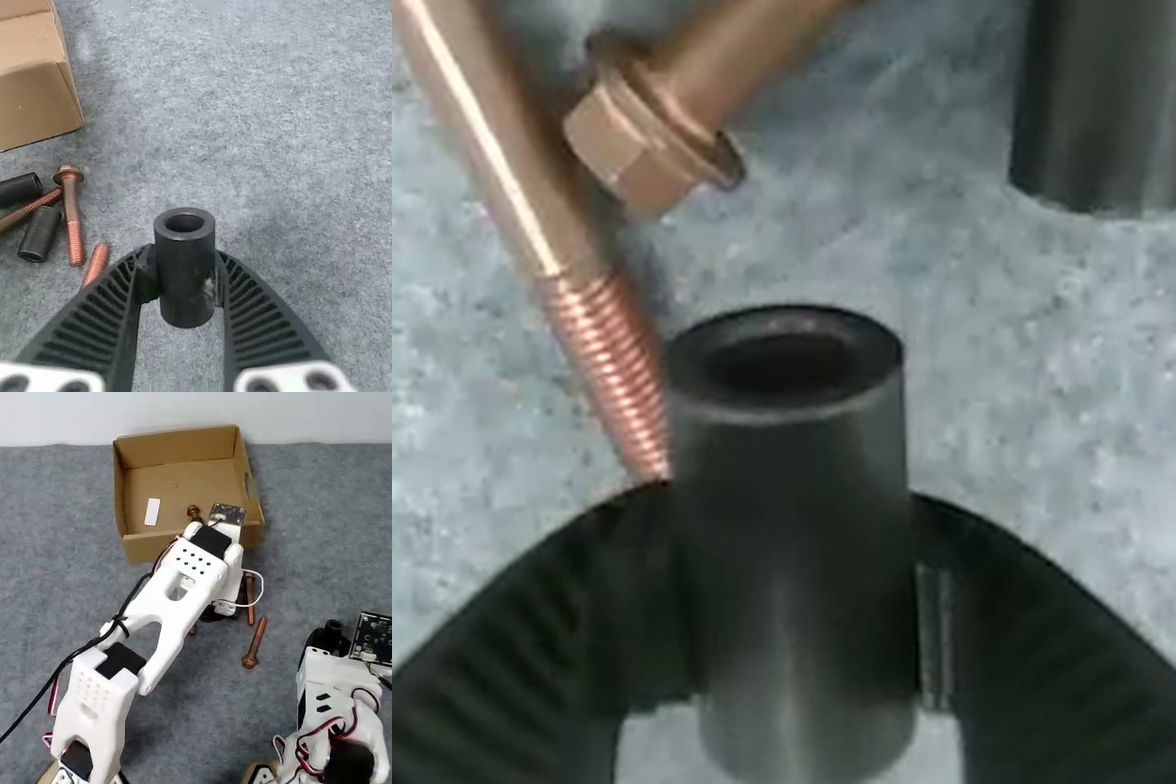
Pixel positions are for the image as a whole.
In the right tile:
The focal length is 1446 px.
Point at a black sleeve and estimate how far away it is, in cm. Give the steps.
Position in the image: (789, 480)
Endpoints: (686, 555), (914, 540)
Span in pixels = √((914 − 686)² + (555 − 540)²) = 228 px
Physical span ≈ 1.8 cm
Distance from the camera = focal length × physical span ÷ span in pixels = 1446 × 1.8 ÷ 228 = 11.4 cm
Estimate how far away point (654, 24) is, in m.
0.15
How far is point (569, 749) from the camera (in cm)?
9.8
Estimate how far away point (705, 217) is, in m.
0.16
